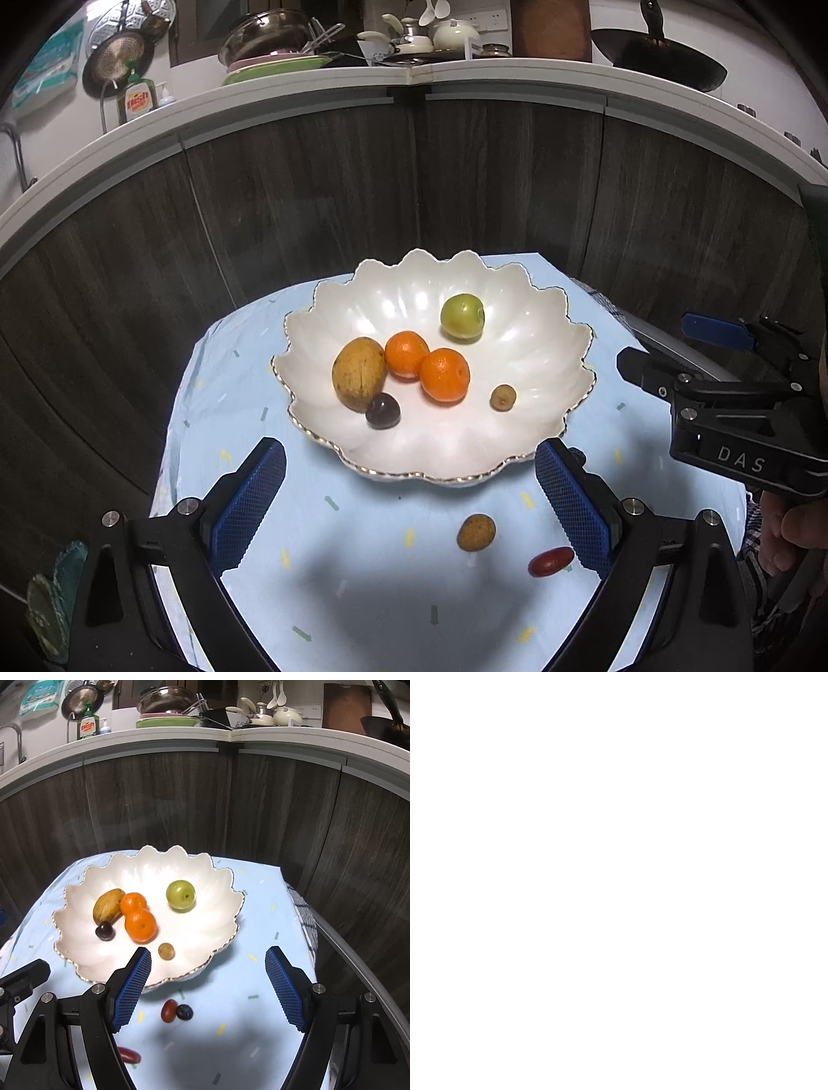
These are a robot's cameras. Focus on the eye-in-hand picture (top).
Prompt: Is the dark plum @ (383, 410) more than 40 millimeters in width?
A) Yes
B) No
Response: B

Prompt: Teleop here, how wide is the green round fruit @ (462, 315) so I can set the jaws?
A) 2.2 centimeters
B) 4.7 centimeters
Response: B

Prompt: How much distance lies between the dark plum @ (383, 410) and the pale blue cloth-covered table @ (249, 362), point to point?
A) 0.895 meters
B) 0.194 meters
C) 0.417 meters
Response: B

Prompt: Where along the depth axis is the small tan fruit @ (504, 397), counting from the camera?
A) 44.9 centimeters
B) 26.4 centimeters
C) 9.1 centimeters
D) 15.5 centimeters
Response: B

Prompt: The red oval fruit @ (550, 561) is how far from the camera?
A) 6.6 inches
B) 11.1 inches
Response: A

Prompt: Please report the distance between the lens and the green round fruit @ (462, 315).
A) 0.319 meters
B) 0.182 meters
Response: A

